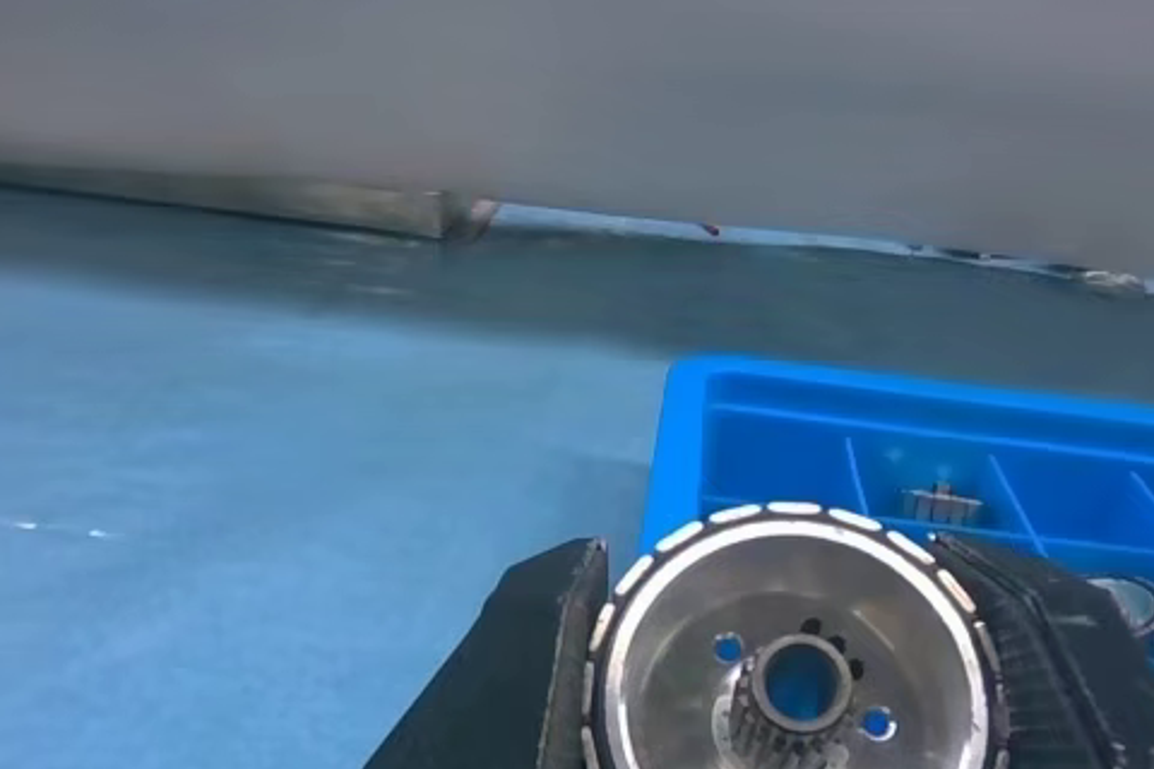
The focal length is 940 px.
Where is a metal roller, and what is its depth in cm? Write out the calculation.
Position in the image: (794, 710)
Edges: (587, 720), (1003, 720)
Apparent size = 1003 - 587 = 416 px
True size ≈ 3.5 cm
Distance = focal length * true size / apparent size = 940 * 3.5 / 416 = 7.9 cm
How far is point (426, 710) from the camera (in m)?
0.071
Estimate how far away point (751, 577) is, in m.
0.088
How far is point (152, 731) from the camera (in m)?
0.226
